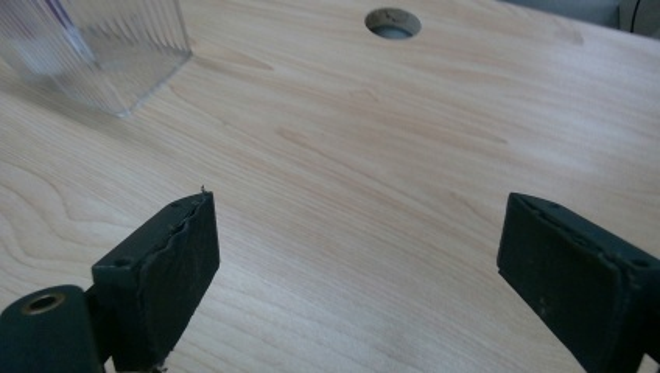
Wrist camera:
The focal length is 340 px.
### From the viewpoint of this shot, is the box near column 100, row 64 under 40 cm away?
yes

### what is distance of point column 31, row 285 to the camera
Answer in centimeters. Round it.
17 cm from the camera.

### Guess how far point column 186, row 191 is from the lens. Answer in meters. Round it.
Roughly 0.20 m.

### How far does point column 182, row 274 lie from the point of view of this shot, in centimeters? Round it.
That's 7 cm.

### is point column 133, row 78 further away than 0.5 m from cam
no

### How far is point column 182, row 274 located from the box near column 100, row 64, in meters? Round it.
0.18 m or so.

